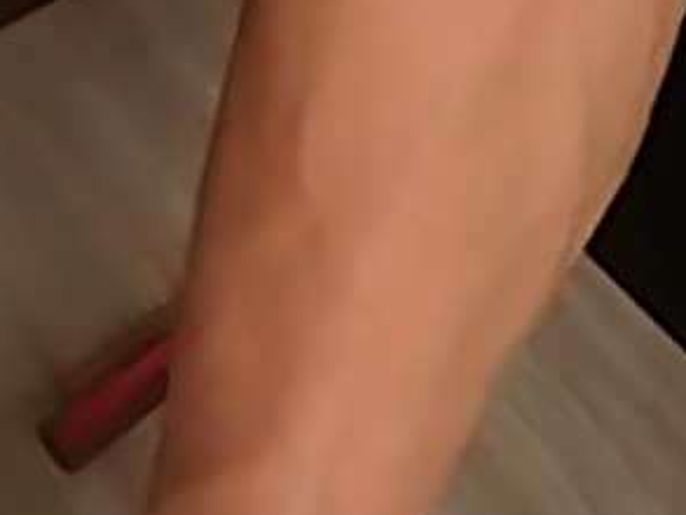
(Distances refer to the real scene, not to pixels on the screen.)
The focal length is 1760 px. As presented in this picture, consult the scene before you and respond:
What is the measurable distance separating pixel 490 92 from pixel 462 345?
0.050 metres

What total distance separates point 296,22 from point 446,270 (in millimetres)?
54

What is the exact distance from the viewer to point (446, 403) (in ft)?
1.113

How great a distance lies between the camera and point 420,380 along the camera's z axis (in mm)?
335

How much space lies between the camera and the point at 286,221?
32.5cm

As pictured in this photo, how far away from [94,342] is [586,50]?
38.7 centimetres

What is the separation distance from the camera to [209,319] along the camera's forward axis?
0.340 meters

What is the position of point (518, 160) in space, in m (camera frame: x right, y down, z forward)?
(0.031, -0.018, 0.322)

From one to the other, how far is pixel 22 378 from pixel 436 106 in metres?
0.386

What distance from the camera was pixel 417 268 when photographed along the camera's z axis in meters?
0.325

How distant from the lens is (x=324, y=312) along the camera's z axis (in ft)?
1.067

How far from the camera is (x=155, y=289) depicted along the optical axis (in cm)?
67.8

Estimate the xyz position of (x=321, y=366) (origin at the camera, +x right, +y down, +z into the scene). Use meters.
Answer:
(-0.004, 0.020, 0.328)

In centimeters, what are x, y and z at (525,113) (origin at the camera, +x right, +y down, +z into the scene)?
(3.2, -2.6, 31.8)

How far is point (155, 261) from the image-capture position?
2.226 ft

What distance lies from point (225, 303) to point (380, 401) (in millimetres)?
34

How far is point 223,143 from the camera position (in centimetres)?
33.4
